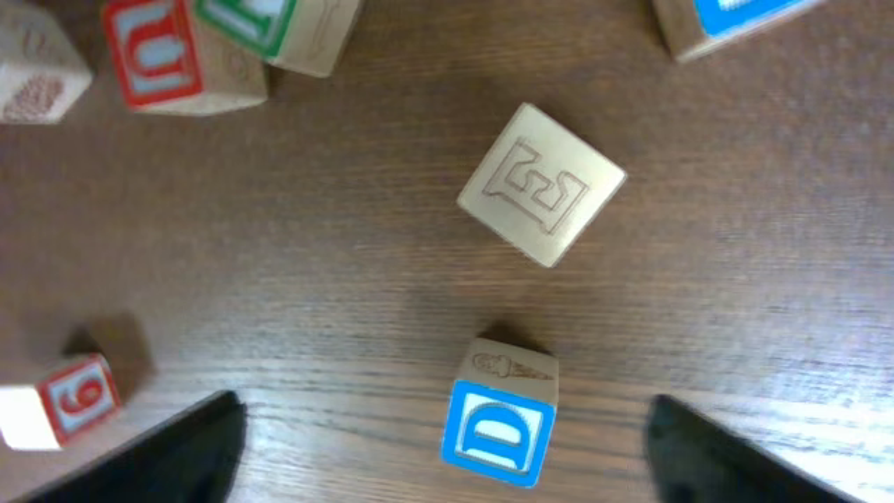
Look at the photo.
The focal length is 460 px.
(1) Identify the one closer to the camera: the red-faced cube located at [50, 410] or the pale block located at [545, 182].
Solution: pale block
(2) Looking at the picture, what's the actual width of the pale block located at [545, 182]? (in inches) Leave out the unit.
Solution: 1.2
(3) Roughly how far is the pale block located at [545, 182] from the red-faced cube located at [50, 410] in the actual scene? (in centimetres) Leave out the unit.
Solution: 21.7
